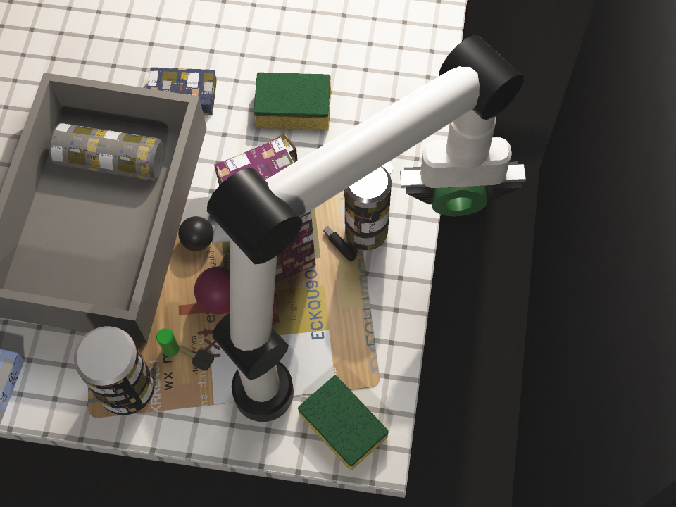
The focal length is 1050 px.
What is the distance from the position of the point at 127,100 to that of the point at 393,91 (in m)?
0.345

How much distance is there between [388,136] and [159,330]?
17.45 inches

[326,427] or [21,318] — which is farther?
[21,318]

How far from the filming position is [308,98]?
1332 mm

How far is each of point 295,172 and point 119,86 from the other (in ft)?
1.752

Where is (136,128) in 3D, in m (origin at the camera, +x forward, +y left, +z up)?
(1.358, 0.261, 0.162)

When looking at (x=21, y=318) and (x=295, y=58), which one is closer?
(x=21, y=318)

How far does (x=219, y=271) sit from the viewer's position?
1.218m

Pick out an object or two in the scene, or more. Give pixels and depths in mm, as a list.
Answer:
- sponge (292, 101): 1331 mm
- key (199, 358): 1226 mm

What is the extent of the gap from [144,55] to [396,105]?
2.013 ft

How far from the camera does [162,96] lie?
1292mm

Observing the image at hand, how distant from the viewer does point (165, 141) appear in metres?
1.349

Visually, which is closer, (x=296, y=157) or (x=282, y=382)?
(x=282, y=382)

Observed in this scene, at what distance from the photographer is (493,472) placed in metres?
2.040

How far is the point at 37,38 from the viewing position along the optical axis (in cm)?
142.4

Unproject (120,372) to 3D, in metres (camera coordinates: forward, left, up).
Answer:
(1.096, 0.227, -0.125)

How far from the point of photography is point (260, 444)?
3.898 feet

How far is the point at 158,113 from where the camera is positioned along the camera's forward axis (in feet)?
4.356
